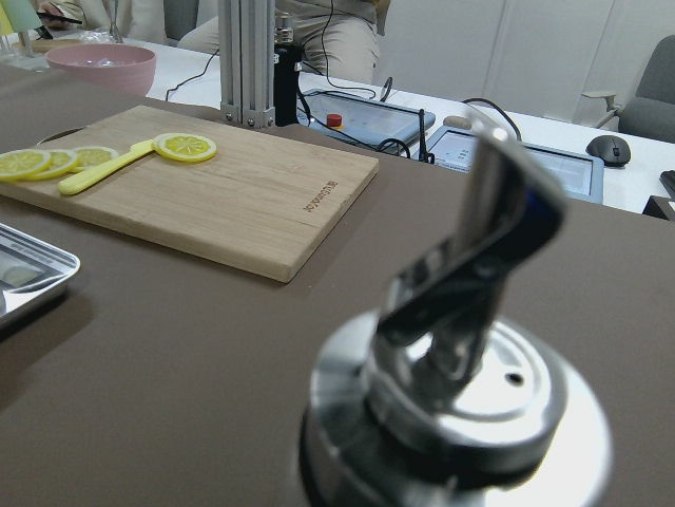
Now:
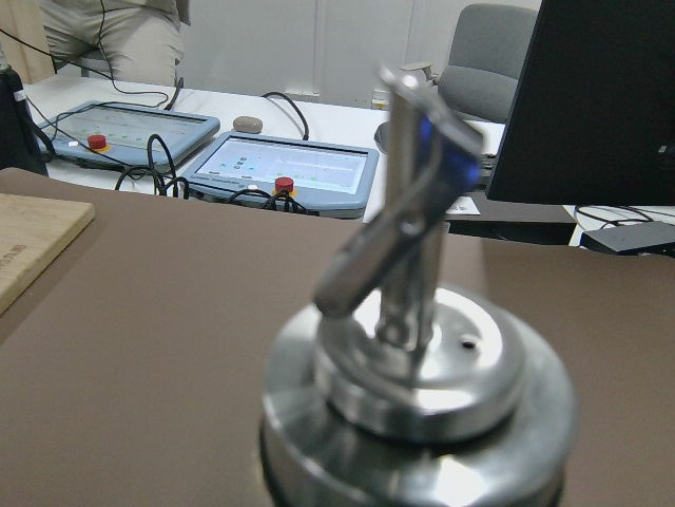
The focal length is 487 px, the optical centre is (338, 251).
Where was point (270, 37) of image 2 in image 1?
[446, 55]
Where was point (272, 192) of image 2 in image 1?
hidden
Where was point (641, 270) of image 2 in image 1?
out of view
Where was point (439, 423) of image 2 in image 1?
moved
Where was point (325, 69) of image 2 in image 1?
[496, 90]
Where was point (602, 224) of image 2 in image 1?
out of view
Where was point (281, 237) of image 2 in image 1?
hidden
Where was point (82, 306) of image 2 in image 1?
[394, 239]
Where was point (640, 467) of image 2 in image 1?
out of view
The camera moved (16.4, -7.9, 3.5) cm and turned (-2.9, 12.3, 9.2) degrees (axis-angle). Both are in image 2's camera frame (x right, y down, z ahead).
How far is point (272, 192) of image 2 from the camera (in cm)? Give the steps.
In image 1: hidden, so can't triangulate
Estimated depth ≈ 72.6 cm
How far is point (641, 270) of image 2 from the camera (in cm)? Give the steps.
In image 1: out of view, so can't triangulate
Estimated depth ≈ 50.1 cm
